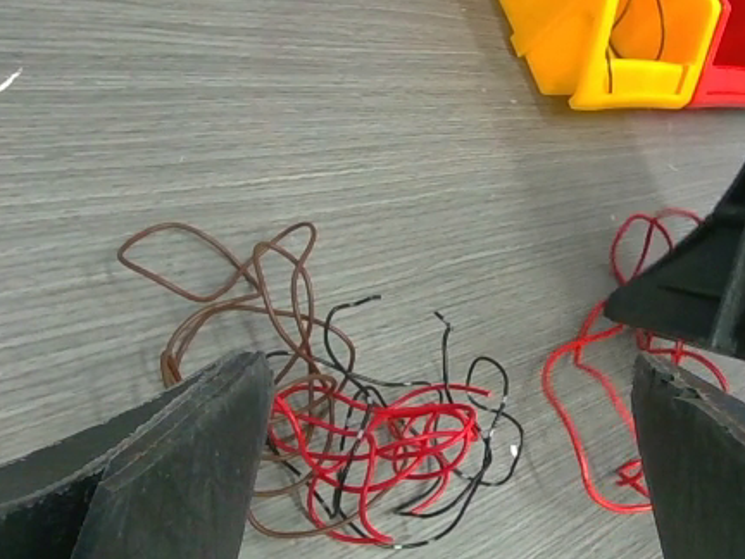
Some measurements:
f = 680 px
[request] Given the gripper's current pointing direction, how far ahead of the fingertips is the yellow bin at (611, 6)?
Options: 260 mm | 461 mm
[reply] 260 mm
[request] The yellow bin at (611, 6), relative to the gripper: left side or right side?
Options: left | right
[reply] right
